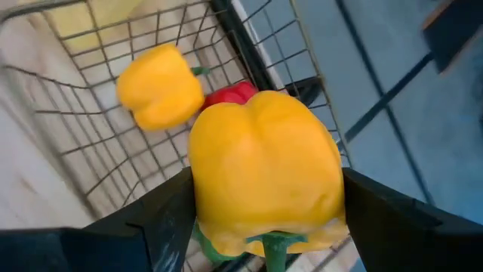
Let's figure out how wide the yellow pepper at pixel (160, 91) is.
6.8 centimeters
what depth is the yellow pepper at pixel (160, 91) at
22.4 centimeters
